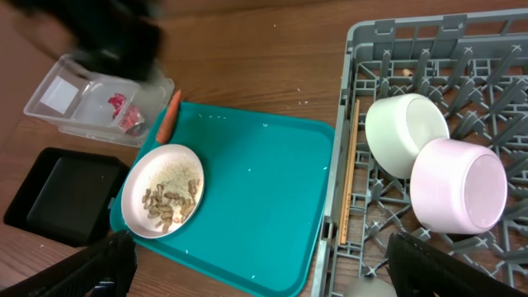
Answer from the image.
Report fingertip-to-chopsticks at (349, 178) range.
35.2 centimeters
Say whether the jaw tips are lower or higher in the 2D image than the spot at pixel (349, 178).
lower
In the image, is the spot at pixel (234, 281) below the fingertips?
yes
